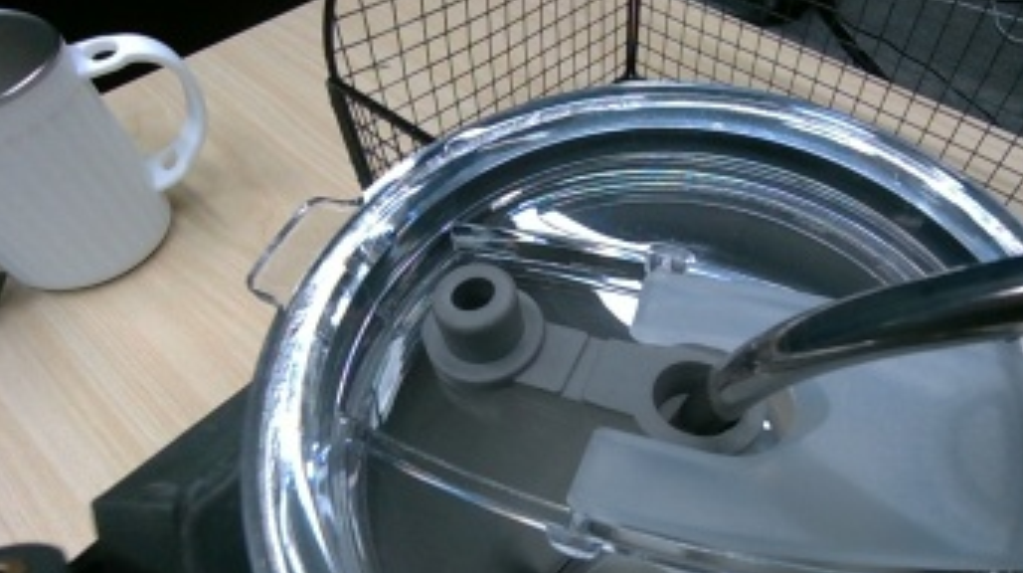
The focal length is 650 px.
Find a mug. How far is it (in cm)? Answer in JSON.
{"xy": [61, 156], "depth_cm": 27.9}
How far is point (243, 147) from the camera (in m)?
0.391
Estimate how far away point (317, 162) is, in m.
0.383
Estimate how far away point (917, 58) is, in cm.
158.9
